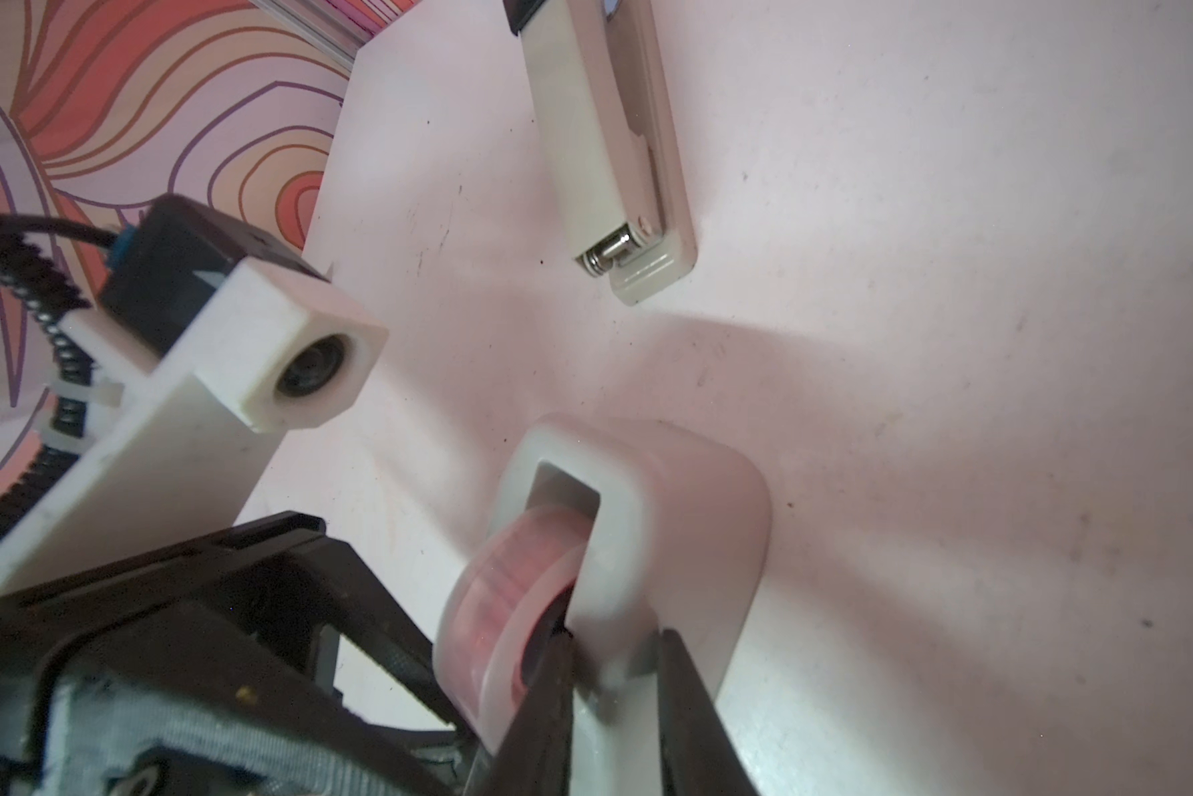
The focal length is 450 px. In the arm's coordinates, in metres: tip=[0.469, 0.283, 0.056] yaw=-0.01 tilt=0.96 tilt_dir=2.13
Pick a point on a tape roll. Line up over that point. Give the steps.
Tape roll: at (523, 569)
Going straight down, the gripper lands at: (632, 655)
Error right in the picture ≈ -0.023 m
Error up in the picture ≈ 0.016 m
Picture right, in the arm's axes = (cos(yaw), sin(yaw)) = (cos(-0.01), sin(-0.01)) = (1.000, -0.010)
Picture up, in the arm's axes = (-sin(yaw), cos(yaw)) = (0.010, 1.000)
Move = error right · picture right + error up · picture up = -0.023 · (1.000, -0.010) + 0.016 · (0.010, 1.000) = (-0.023, 0.016) m
Target = tip + move = (0.469, 0.283) + (-0.023, 0.016) = (0.446, 0.299) m
Length of the move = √((-0.023)² + 0.016²) = 0.028 m
Lined up to begin with (within 0.02 m)? 0.028 ≥ 0.02, so no
